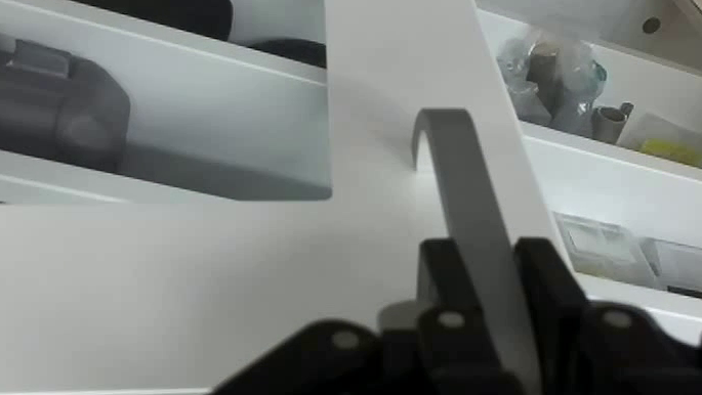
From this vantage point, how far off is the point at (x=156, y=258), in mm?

189 millimetres.

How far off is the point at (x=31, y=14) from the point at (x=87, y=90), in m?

0.07 metres.

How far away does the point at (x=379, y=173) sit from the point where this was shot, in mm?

218 millimetres.

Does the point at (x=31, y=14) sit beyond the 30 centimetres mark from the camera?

Yes.

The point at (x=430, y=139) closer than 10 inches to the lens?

Yes.

